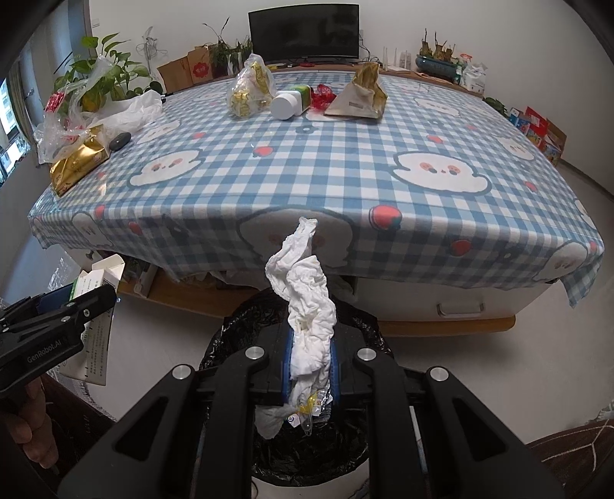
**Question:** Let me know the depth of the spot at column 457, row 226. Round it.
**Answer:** Around 17 centimetres.

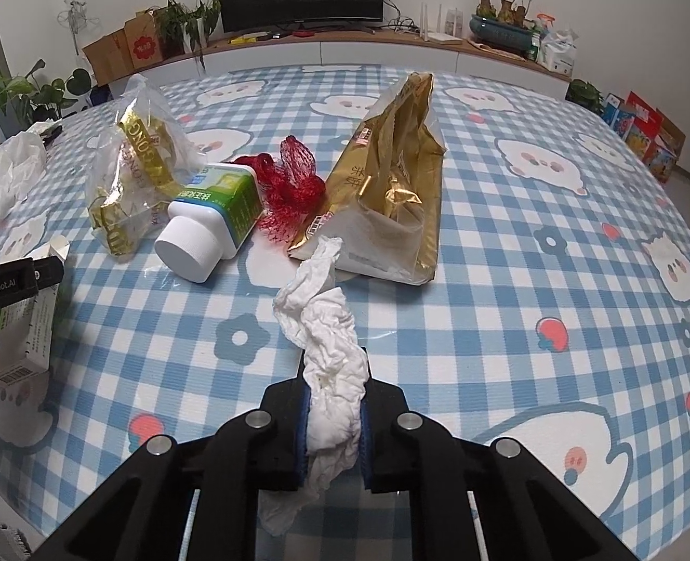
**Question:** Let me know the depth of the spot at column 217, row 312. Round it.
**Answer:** Around 17 centimetres.

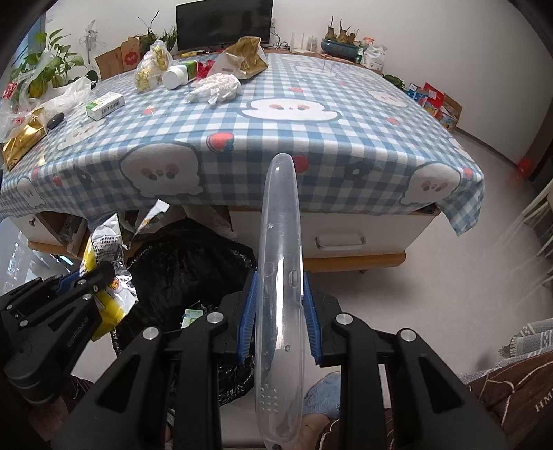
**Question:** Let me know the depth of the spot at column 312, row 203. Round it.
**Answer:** Around 26 centimetres.

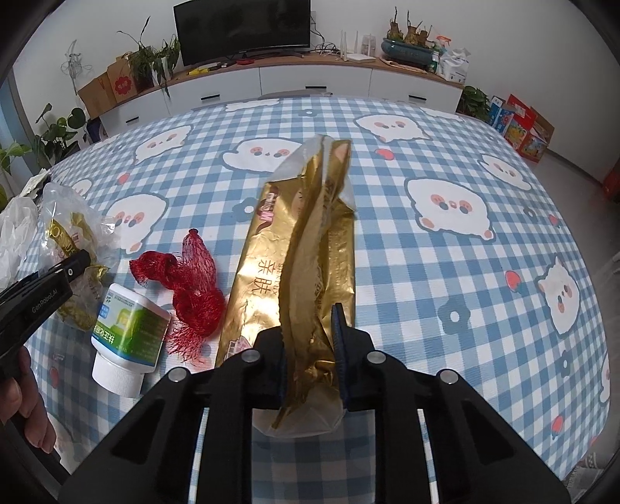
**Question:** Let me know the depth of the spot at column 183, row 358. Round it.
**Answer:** Around 13 centimetres.

